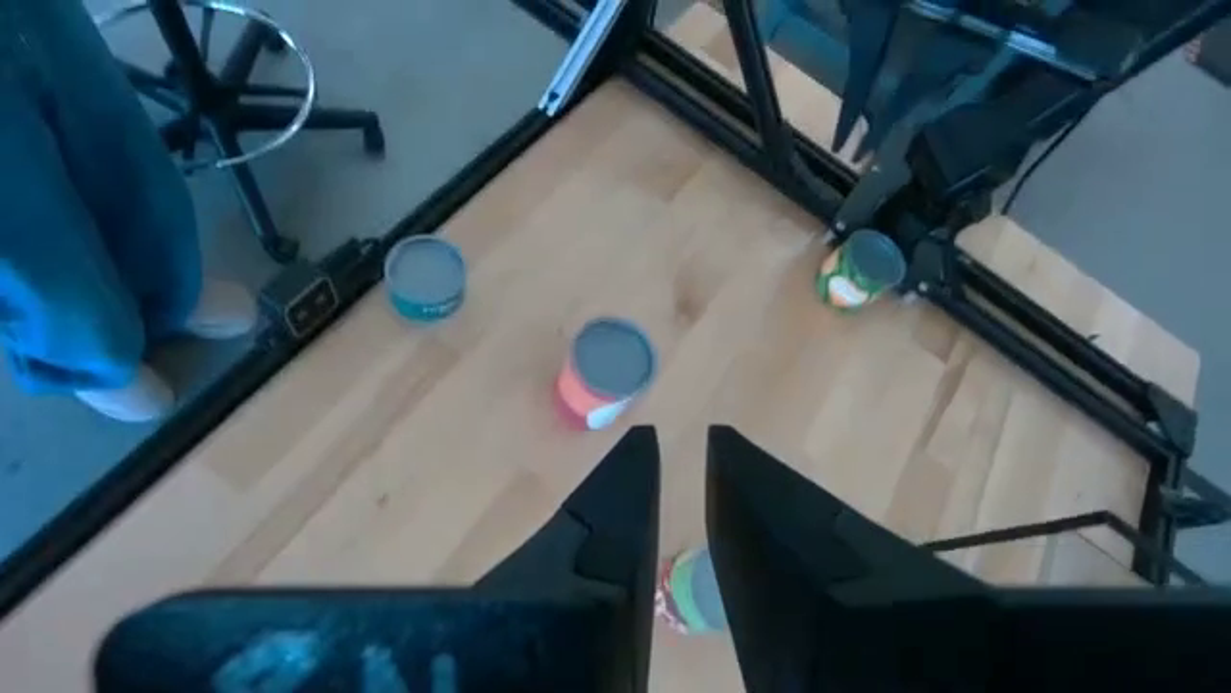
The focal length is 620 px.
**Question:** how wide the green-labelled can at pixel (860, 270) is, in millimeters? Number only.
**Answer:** 59

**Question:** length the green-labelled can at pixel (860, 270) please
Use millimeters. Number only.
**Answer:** 83

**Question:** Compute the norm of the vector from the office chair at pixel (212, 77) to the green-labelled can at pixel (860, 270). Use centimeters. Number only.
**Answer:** 139.3

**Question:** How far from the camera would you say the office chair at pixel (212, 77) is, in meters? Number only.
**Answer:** 1.306

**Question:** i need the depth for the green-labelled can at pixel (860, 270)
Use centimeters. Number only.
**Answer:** 59.2

